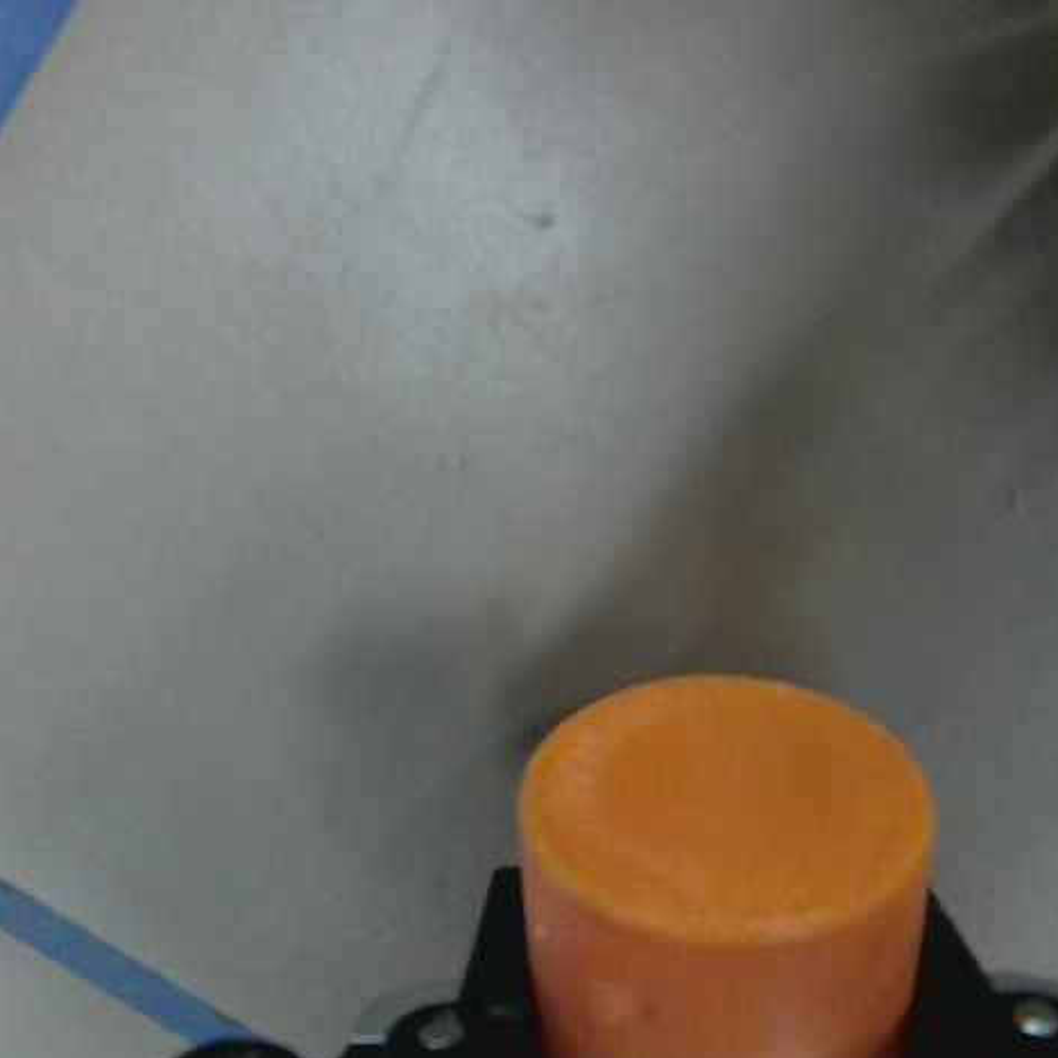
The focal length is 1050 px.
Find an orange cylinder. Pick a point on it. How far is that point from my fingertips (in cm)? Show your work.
Where the fingertips would meet: at (701, 924), depth ≈ 16.0 cm
Orange cylinder: at (728, 828), depth ≈ 11.5 cm
Forward = object depth − fingertip depth = 11.5 − 16.0 = -4.5 cm
Right of the fingertips ≈ -0.1 cm
Down from the fingertips ≈ -2.7 cm
Distance = √(forward² + right² + down²) = √((-4.5)² + (-0.1)² + (-2.7)²) = 5.2 cm
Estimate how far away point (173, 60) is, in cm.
11.5
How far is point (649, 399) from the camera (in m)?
0.13
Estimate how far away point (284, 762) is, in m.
0.15
